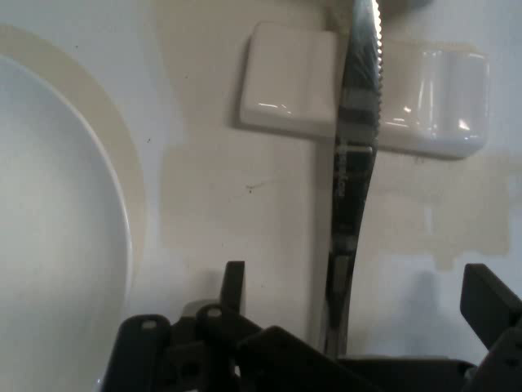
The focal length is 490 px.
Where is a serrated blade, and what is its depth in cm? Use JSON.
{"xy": [360, 100], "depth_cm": 19.6}
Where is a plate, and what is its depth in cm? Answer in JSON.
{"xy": [66, 237], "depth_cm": 20.4}
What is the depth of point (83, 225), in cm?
20.3
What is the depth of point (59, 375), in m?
0.20
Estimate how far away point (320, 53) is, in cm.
20.4
